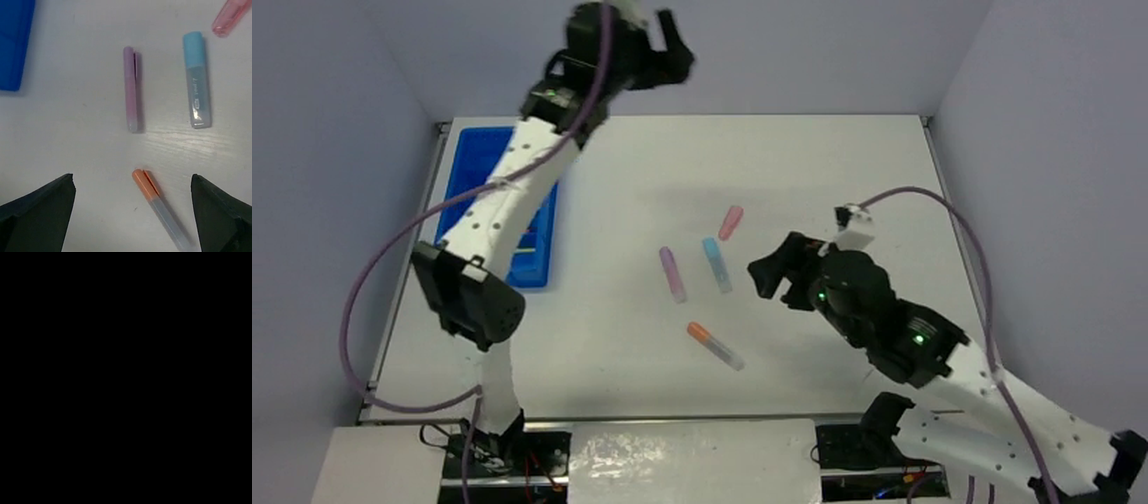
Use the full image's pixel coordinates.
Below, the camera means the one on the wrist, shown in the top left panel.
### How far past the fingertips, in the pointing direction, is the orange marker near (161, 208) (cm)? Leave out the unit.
5.8

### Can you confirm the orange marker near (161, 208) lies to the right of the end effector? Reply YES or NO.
YES.

